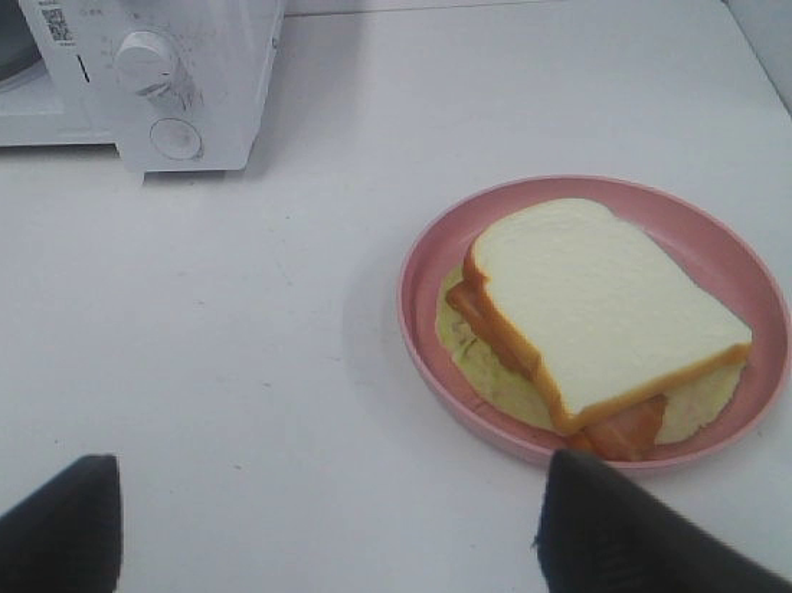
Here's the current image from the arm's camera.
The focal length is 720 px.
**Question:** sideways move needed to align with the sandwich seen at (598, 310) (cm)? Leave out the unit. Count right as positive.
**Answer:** 14.3

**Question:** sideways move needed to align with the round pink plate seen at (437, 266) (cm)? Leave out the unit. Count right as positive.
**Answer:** 7.3

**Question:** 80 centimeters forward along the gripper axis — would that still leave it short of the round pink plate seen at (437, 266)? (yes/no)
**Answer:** no

